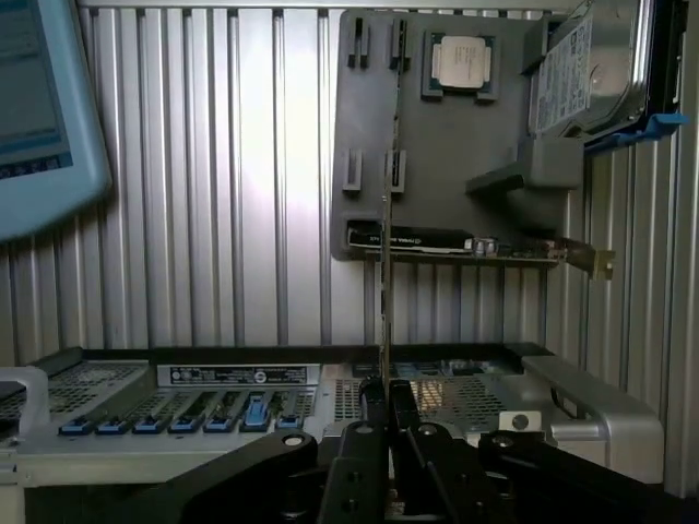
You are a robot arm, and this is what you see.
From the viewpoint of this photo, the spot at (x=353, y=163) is 36 centimeters away.
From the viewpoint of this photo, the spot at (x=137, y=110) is 37 centimeters away.
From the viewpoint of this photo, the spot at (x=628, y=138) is 25 centimeters away.
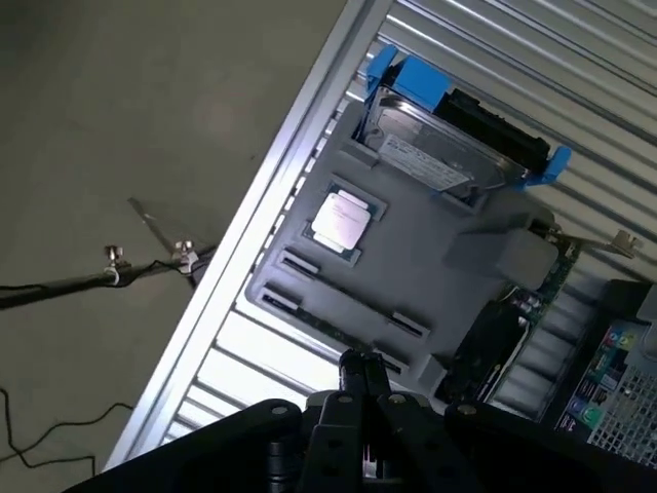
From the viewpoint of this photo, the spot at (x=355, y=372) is 14 centimeters away.
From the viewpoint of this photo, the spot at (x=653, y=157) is 37 centimeters away.
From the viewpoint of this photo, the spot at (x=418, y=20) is 37 centimeters away.
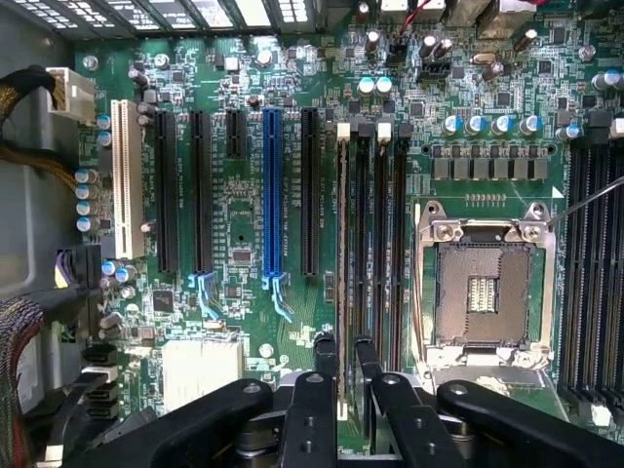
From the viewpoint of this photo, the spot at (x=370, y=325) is 22 centimeters away.
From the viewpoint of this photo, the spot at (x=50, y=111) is 20 centimeters away.
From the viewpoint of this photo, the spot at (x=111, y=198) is 22 centimeters away.
